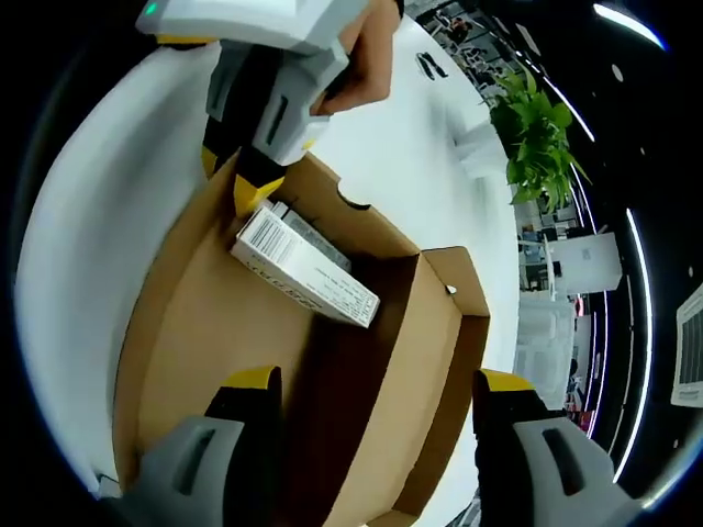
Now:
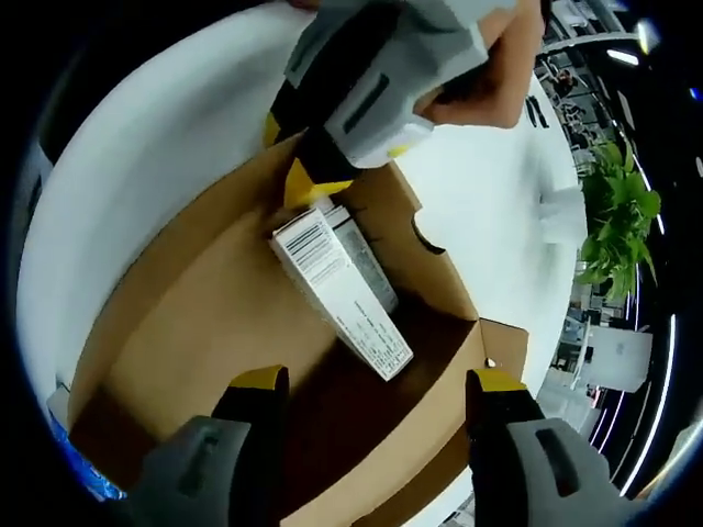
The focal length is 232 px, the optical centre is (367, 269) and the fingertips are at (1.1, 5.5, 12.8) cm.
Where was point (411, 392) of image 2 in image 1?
[387, 340]
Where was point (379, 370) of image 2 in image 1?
[357, 319]
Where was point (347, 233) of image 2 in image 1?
[292, 221]
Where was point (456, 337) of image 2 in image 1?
[407, 273]
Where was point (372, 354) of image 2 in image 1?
[346, 307]
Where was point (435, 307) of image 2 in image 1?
[381, 256]
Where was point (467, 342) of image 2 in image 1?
[418, 274]
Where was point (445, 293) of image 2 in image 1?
[384, 241]
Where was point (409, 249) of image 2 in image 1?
[342, 216]
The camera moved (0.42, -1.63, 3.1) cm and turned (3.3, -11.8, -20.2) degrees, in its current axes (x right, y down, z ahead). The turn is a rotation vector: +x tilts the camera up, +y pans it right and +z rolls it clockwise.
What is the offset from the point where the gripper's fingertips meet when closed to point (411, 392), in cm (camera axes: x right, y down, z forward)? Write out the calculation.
In image 1: (387, 340)
Lens distortion: too large to triangulate
Depth ≈ 13.4 cm
Right of the camera ≈ 2.8 cm
Down from the camera ≈ 8.0 cm
Offset = (right, down, depth) - fingertips = (2.8, 8.0, 13.4) - (1.1, 5.5, 12.8) = (1.7, 2.5, 0.6) cm
Between the fingers? no
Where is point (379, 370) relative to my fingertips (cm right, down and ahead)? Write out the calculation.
In image 1: (357, 319)
Lens distortion: too large to triangulate
Depth ≈ 14.0 cm
Right of the camera ≈ 0.7 cm
Down from the camera ≈ 6.5 cm
Offset = (right, down, depth) - fingertips = (0.7, 6.5, 14.0) - (1.1, 5.5, 12.8) = (-0.4, 1.0, 1.2) cm
Between the fingers? maybe
